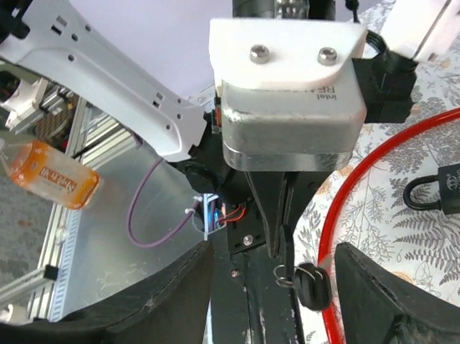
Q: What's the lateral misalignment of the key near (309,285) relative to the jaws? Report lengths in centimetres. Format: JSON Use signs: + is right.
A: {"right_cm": 2.1}
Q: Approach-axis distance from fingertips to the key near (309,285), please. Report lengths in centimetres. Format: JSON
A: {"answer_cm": 2.1}
